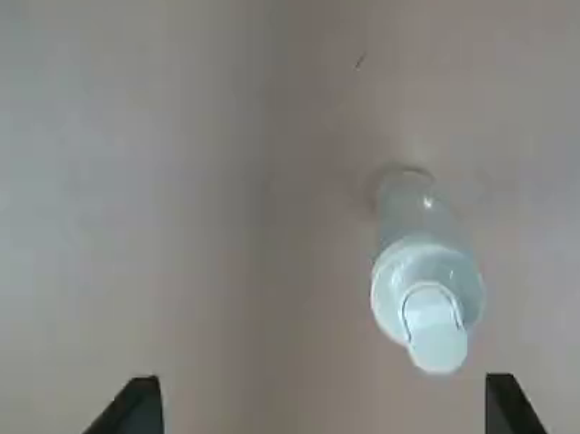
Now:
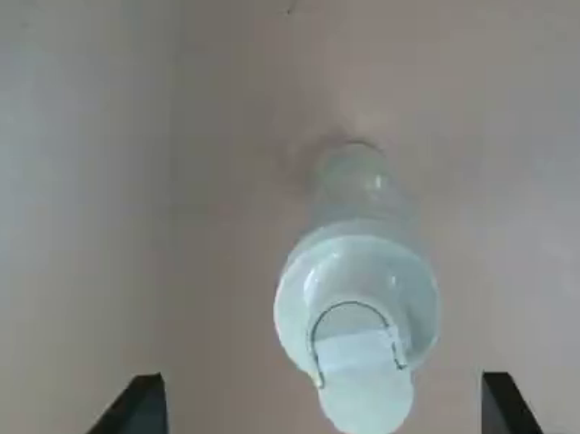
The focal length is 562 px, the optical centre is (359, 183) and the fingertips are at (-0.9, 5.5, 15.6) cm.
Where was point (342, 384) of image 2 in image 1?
[423, 337]
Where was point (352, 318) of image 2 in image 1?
[427, 296]
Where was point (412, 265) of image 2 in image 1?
[465, 264]
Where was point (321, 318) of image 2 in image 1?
[407, 298]
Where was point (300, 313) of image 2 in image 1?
[390, 297]
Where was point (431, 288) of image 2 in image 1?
[478, 281]
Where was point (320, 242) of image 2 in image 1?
[399, 248]
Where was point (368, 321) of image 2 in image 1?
[438, 298]
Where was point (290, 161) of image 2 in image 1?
[355, 187]
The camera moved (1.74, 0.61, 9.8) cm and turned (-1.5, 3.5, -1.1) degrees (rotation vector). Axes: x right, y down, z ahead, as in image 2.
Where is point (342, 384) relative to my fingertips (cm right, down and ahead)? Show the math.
In image 1: (423, 337)
Lens distortion: small
Without the rotation = (423, 337) rotated by (1.5, -3.5, 1.1) degrees = (385, 321)
Parallax in y = 321 - 384 = -63 px
Pixels from centre = 321 - 183 = 138 px
Depth = (focal length · move down - pixels from centre · move ahead) / parallax = (562 · 0.61 - 138 · 9.8) / (-63) = (342.82 - 1352.4) / (-63) = -1009.58 / (-63) = 16.0 cm
Right of the camera = (x - centre x) · depth / focal length = (342 - 359) · 16.0 / 562 = -0.5 cm
Down from the camera = (y - centre y) · depth / focal length = (384 - 183) · 16.0 / 562 = 5.7 cm
From the fingertips = (right, down, depth) - fingertips = (-0.5, 5.7, 16.0) - (-0.9, 5.5, 15.6) = (0.4, 0.2, 0.4) cm
Between the fingers? yes
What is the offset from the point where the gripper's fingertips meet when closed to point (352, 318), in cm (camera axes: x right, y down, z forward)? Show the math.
In image 1: (427, 296)
Lens distortion: small
Without the rotation = (427, 296) rotated by (1.5, -3.5, 1.1) degrees = (390, 281)
Parallax in x = 390 - 352 = 38 px
Pixels from centre = 390 - 359 = 31 px
Depth = (focal length · move right - pixels from centre · move ahead) / parallax = (562 · 1.74 - 31 · 9.8) / 38 = (977.88 - 303.8) / 38 = 674.08 / 38 = 17.7 cm
Right of the camera = (x - centre x) · depth / focal length = (352 - 359) · 17.7 / 562 = -0.2 cm
Down from the camera = (y - centre y) · depth / focal length = (318 - 183) · 17.7 / 562 = 4.3 cm
From the fingertips = (right, down, depth) - fingertips = (-0.2, 4.3, 17.7) - (-0.9, 5.5, 15.6) = (0.7, -1.2, 2.1) cm
Between the fingers? no
